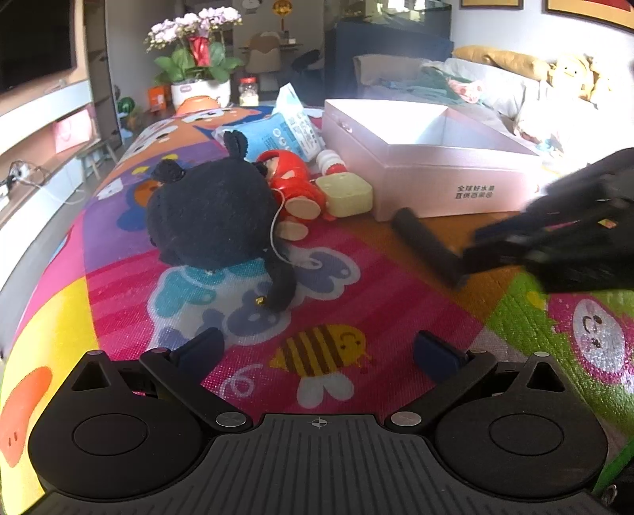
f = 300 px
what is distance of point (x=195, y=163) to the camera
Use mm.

325 mm

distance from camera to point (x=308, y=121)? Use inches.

11.7 in

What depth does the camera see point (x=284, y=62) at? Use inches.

135.4 in

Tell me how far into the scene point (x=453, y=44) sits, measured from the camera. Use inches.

67.7 in

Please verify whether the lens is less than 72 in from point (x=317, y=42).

no

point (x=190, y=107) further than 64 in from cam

no

